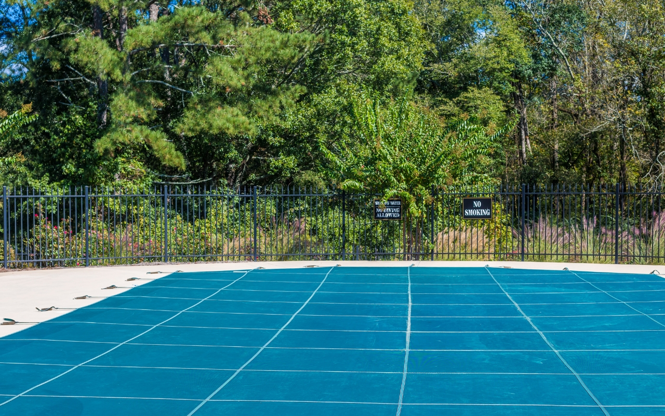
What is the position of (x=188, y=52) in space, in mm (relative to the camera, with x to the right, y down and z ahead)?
(-5506, -5964, 24844)

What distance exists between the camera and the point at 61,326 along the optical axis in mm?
9805

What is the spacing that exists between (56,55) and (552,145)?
24.2 metres

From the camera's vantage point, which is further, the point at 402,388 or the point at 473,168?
the point at 473,168

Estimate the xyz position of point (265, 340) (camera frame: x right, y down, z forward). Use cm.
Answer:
(-93, 184, 901)

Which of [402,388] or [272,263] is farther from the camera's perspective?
[272,263]

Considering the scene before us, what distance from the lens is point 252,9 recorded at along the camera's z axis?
27.2 metres

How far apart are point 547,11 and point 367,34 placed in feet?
42.5

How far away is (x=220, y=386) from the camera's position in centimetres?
692

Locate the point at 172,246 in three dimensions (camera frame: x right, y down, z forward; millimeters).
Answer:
(-5091, 1217, 20656)

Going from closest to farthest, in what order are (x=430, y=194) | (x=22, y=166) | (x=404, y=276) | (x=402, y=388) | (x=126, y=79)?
(x=402, y=388), (x=404, y=276), (x=430, y=194), (x=126, y=79), (x=22, y=166)

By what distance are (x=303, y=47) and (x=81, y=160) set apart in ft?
28.6

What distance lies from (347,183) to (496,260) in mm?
4649

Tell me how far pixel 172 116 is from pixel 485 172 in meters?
13.6

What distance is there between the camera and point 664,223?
18516mm

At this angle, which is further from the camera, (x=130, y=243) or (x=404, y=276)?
(x=130, y=243)

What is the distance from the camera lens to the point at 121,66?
20.5 metres

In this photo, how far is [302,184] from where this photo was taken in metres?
27.0

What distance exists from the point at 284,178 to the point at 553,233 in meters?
12.6

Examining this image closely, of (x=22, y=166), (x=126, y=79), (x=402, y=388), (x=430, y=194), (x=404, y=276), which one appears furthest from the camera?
(x=22, y=166)

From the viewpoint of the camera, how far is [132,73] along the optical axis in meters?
21.8

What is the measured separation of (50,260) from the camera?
16047 millimetres

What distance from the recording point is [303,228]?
20969mm
